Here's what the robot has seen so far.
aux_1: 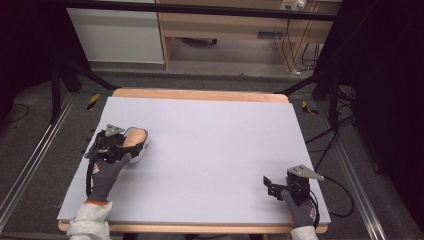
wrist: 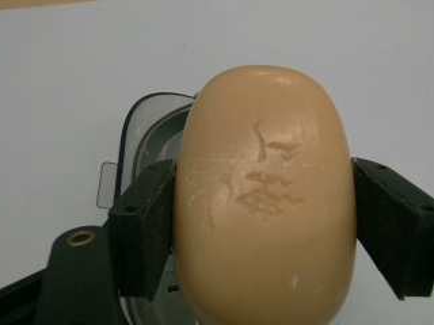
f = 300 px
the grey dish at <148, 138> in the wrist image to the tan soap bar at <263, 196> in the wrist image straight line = 4.0 inches
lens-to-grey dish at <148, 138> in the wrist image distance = 6.3 inches
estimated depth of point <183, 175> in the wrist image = 3.3 inches
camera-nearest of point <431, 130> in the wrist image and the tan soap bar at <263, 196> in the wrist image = the tan soap bar at <263, 196> in the wrist image
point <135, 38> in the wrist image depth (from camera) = 10.6 inches
